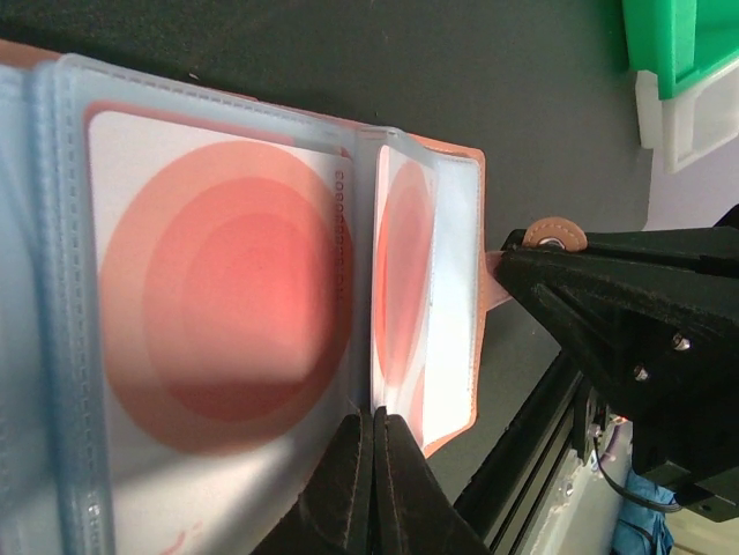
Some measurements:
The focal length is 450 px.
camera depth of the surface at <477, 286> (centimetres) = 14.9
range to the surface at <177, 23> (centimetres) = 7.5
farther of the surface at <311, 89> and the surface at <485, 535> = surface at <485, 535>
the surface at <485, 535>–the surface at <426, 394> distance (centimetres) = 13.6
